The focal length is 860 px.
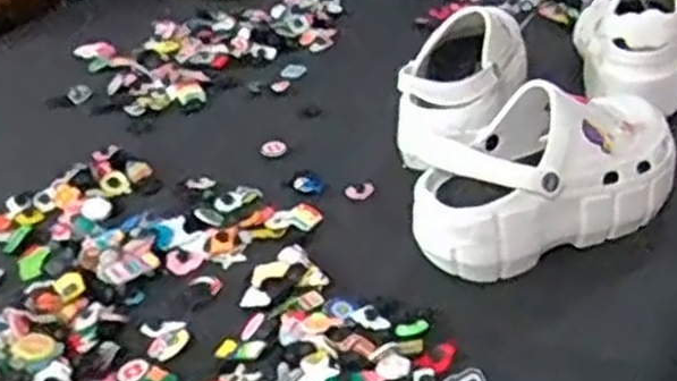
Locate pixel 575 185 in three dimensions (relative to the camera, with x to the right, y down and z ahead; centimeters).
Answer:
(19.1, -0.5, 66.9)

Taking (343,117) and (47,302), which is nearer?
(47,302)

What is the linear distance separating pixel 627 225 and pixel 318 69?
0.493m

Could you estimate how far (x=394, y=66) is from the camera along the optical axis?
1.081 m

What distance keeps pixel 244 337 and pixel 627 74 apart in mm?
474

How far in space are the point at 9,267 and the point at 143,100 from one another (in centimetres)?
30.0

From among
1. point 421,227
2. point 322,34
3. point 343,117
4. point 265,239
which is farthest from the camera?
point 322,34

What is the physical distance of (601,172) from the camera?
68.1cm

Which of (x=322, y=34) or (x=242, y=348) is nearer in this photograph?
(x=242, y=348)

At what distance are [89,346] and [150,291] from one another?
7.1cm

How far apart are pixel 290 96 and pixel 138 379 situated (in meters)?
0.483

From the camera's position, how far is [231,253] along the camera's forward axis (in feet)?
2.455

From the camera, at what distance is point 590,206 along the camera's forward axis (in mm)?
677

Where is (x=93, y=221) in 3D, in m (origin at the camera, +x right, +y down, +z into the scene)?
(-0.212, 0.029, 0.805)

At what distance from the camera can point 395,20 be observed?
1.211 metres

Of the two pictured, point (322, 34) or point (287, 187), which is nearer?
point (287, 187)

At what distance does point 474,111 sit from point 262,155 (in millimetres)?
246

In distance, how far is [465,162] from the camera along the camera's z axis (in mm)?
660

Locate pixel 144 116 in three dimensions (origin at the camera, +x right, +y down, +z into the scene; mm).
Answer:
(-204, -78, 979)

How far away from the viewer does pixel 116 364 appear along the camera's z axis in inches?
25.24

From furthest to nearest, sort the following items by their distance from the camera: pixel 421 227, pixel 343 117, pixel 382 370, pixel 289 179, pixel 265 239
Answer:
pixel 343 117, pixel 289 179, pixel 265 239, pixel 421 227, pixel 382 370

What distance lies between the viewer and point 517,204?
65.0cm

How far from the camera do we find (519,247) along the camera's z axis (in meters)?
0.660
